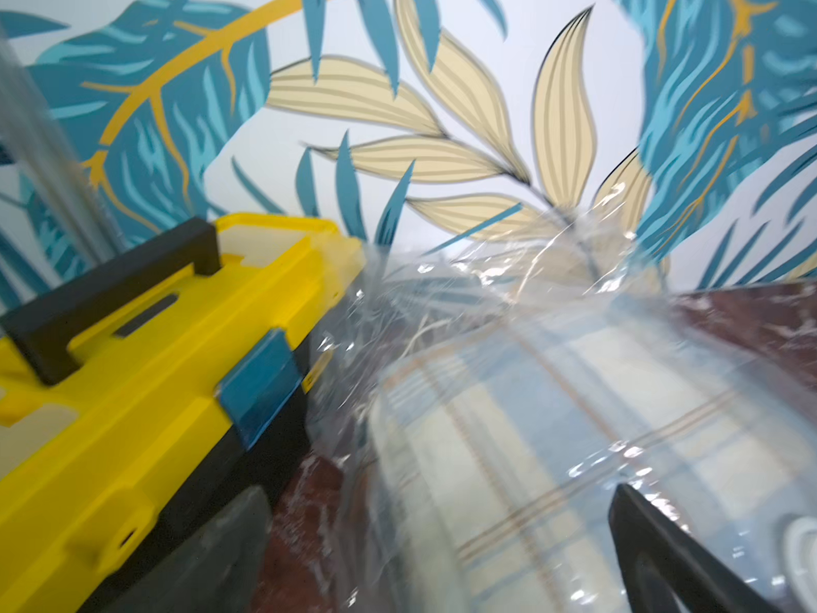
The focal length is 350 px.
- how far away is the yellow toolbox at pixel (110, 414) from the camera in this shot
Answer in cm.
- 18.0 cm.
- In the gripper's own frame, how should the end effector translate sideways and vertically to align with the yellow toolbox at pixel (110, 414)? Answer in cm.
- Left: 17.1 cm, down: 4.2 cm.
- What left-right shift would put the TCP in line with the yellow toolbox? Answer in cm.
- Left: 17.1 cm.
